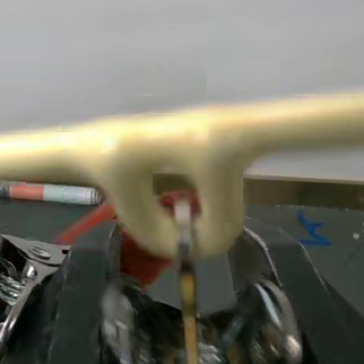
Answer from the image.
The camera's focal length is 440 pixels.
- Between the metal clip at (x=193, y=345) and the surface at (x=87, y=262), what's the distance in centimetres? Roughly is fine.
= 2
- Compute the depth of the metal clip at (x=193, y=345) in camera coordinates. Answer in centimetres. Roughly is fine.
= 7
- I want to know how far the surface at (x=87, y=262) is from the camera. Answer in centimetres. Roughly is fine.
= 7
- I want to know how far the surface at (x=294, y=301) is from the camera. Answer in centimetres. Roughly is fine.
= 7
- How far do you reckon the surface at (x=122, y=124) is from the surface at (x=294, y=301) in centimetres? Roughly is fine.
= 4
